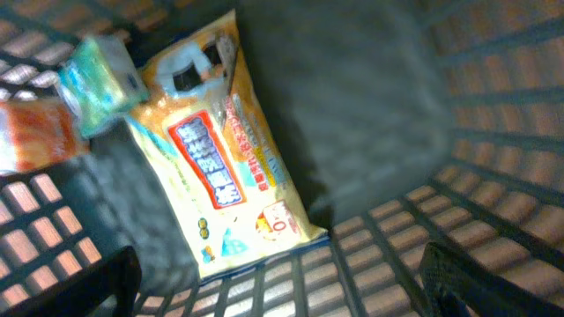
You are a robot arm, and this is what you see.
Distance of the surface at 314,59 from camera < 52 centimeters?
Answer: yes
Straight-line distance, the surface at 370,297 to the surface at 102,97 (centimetres)? Leave out the unit.
Answer: 23.8
Which is the closer of the two, the surface at 102,97 or the surface at 370,297?
Answer: surface at 370,297
From this vantage point, how far off is the surface at 173,144 (centimetres)? Leave out the unit.
Answer: 24.6
Tell me the distance between the camera and the surface at 92,189. [centimetres] Leave out the unit.
Answer: 28.5
